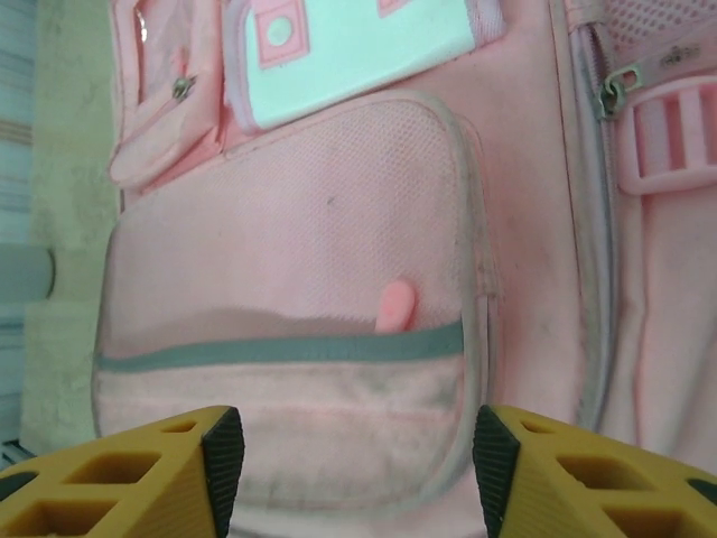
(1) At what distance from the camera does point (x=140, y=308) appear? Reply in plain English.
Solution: 9.1 inches from the camera.
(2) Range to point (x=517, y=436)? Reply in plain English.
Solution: Somewhere near 3.0 inches.
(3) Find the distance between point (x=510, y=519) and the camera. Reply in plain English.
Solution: Roughly 2.9 inches.
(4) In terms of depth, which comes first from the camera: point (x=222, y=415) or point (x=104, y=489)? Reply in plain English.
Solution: I'd say point (x=104, y=489).
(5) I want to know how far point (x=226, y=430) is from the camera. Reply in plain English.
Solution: About 3.3 inches from the camera.
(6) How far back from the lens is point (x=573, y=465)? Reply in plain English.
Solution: The depth is 2.9 inches.
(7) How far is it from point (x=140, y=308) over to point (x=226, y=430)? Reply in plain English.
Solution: It's about 6.8 inches.
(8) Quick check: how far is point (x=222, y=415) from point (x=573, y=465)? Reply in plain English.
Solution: That's roughly 2.5 inches.
